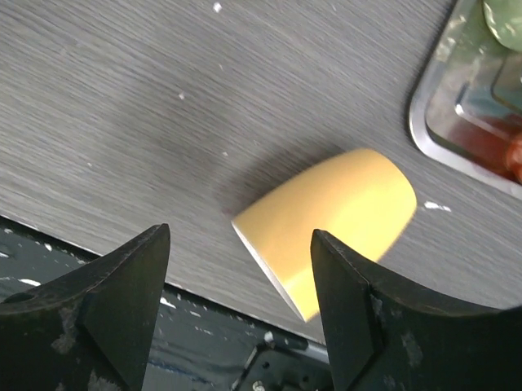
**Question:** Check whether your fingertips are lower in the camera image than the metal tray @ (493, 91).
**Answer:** Yes.

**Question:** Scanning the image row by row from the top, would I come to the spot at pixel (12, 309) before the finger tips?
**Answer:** No.

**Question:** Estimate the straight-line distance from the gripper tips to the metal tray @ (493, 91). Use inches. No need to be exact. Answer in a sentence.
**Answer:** The separation between the fingertips and the metal tray @ (493, 91) measures 10 inches.

